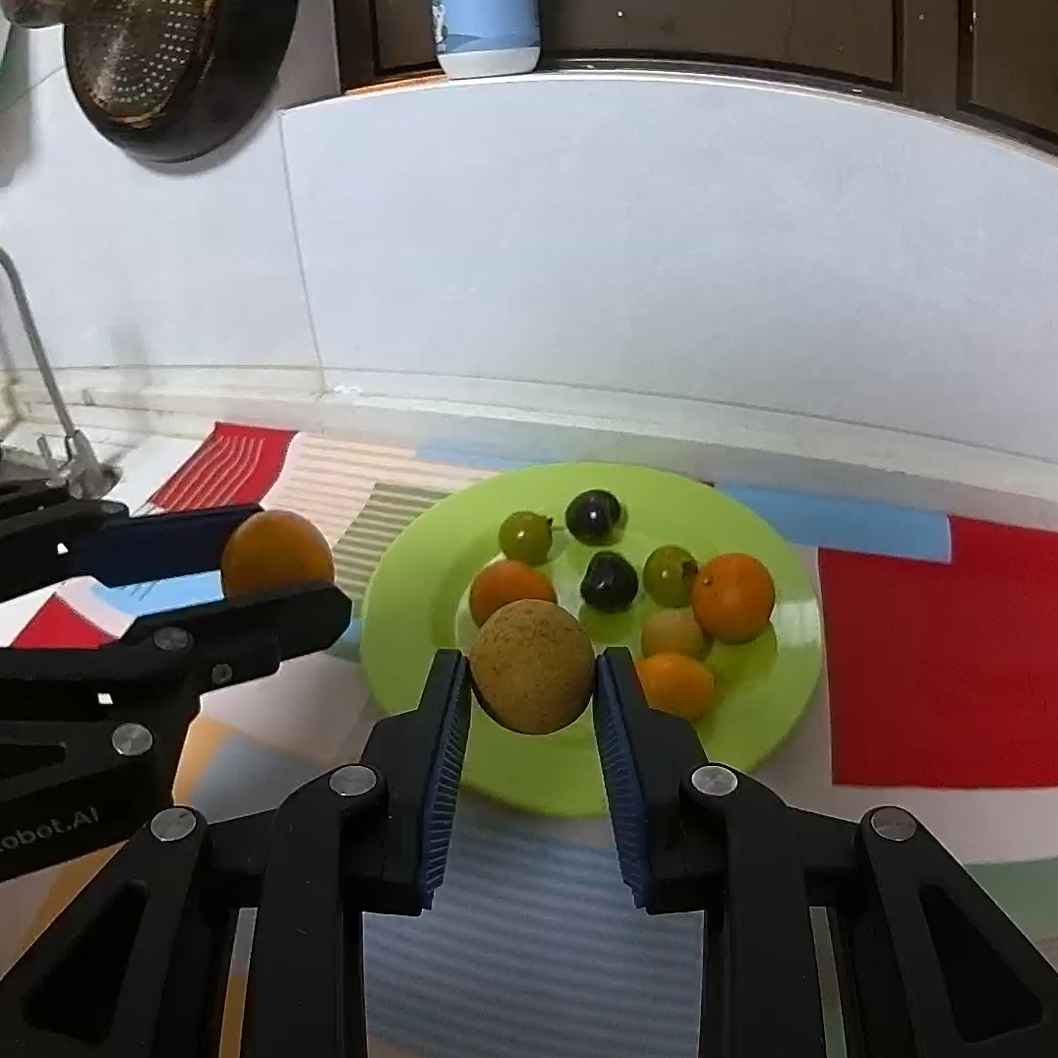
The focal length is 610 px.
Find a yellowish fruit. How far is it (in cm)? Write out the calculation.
Position in the image: (667, 632)
Endpoints: (641, 630), (704, 634)
Size in pixels = √((704 − 641)² + (634 − 630)²) = 63 px
Real size ≈ 2.8 cm
Distance = focal length × real size / size in pixels = 610 × 2.8 / 63 = 27.1 cm
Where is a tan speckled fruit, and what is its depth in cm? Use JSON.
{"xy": [530, 659], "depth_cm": 10.8}
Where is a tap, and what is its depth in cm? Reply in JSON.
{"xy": [82, 472], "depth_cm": 40.6}
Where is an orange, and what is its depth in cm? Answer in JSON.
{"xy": [732, 592], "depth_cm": 25.2}
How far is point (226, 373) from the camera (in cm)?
43.0
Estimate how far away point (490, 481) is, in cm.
35.3
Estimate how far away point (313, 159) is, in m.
0.309
